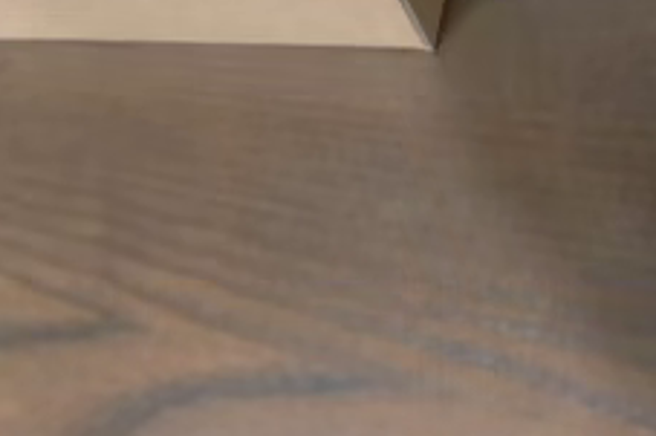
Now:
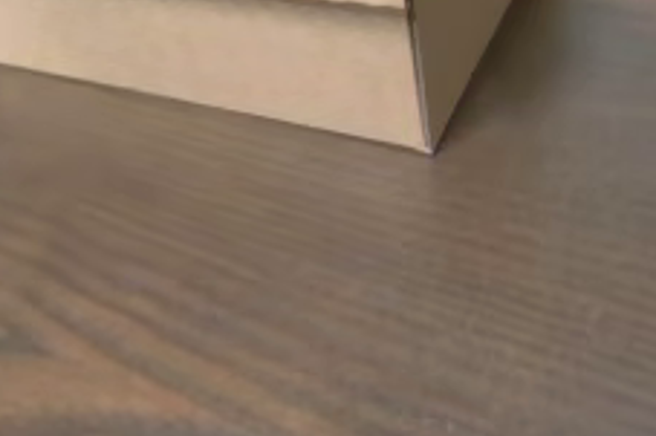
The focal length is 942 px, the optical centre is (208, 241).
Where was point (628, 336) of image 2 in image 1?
[649, 206]
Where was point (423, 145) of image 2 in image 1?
[423, 45]
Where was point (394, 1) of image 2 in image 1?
out of view
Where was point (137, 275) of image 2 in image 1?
[194, 236]
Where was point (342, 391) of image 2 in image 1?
[403, 312]
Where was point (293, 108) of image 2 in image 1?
[291, 35]
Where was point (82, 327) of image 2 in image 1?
[161, 297]
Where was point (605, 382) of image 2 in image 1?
[635, 257]
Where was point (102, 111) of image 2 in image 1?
[113, 69]
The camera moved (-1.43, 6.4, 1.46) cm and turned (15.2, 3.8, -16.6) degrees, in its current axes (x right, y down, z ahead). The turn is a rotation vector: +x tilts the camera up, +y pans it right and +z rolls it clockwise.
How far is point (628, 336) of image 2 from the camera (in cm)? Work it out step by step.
Match in image 1: (649, 206)
Lens distortion: small
With the camera's turn undone = (649, 206) rotated by (-15.2, -3.8, 16.6) degrees = (548, 576)
Parallax in y = 576 - 336 = 240 px
Pixels from centre = 576 - 241 = 335 px
Depth = (focal length * move down - pixels from centre * move ahead) / parallax = (942 * 6.4 - 335 * 1.46) / 240 = (6028.8 - 489.1) / 240 = 5539.7 / 240 = 23.1 cm
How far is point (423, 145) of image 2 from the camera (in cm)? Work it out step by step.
Match in image 1: (423, 45)
Lens distortion: small
With the camera's turn undone = (423, 45) rotated by (-15.2, -3.8, 16.6) degrees = (367, 354)
Parallax in y = 354 - 145 = 209 px
Pixels from centre = 354 - 241 = 113 px
Depth = (focal length * move down - pixels from centre * move ahead) / parallax = (942 * 6.4 - 113 * 1.46) / 209 = (6028.8 - 164.98) / 209 = 5863.82 / 209 = 28.1 cm
